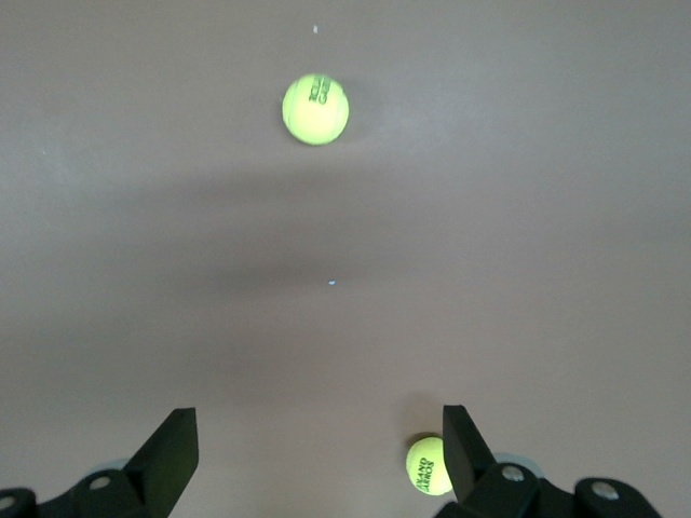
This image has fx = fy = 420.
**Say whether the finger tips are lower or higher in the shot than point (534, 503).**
higher

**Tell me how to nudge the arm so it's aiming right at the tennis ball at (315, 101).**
1.8 cm to the left, 18.4 cm up

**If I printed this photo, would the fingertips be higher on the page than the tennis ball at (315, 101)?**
no

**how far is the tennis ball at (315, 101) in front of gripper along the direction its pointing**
26.0 cm

